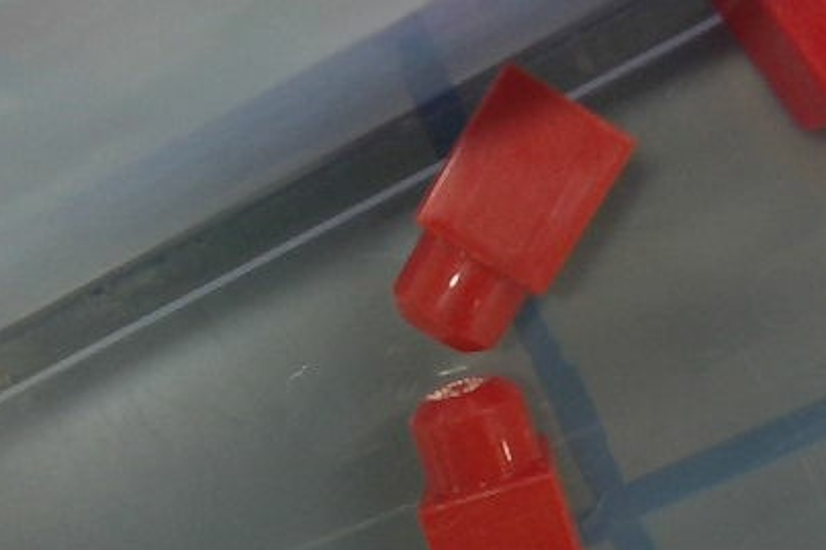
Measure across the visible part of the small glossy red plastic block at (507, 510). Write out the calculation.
Actual size ≈ 3.1 cm
Edge pixels: (426, 537), (562, 492)
Apparent size = sqrt((562 - 426)^2 + (537 - 492)^2) = 143 px
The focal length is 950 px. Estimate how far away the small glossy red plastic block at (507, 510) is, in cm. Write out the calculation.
Distance = focal length * actual size / apparent size = 950 * 3.1 / 143 = 20.6 cm
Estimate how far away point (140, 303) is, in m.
0.232
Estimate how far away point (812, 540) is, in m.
0.240
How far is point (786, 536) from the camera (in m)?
0.240
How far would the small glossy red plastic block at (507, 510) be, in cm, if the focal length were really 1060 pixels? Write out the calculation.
Distance = focal length * actual size / apparent size = 1060 * 3.1 / 143 = 23.0 cm
